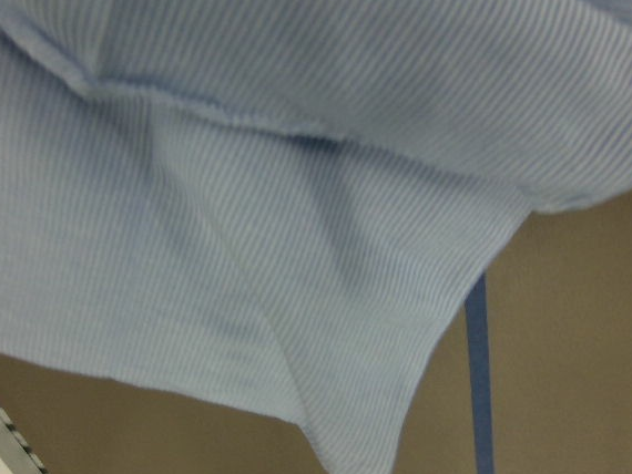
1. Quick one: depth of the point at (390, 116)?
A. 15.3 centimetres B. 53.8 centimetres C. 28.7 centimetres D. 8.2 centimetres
A
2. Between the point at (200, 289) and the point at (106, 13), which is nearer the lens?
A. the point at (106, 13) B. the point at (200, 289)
A
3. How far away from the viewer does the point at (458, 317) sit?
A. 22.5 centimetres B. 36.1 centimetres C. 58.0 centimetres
A
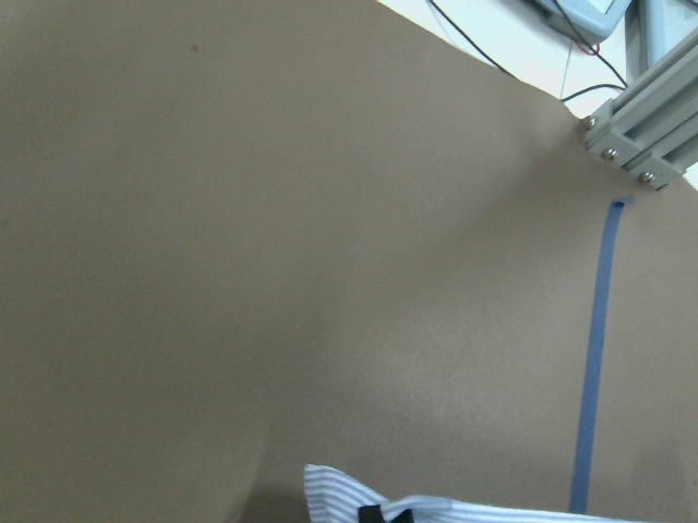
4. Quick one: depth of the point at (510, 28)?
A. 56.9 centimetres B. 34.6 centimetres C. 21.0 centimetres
A
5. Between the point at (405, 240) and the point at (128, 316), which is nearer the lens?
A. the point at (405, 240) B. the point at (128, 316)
B
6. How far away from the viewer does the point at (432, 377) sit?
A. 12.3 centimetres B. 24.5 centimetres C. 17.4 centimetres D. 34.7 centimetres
B
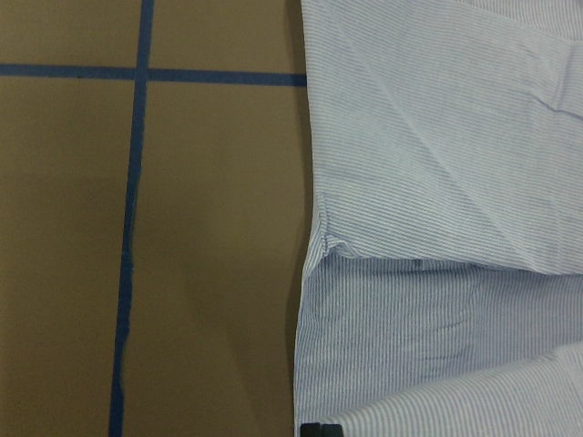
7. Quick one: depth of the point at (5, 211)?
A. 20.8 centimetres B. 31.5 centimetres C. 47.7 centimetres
B
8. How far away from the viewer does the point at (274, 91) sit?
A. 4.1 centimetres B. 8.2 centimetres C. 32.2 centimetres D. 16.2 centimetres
C
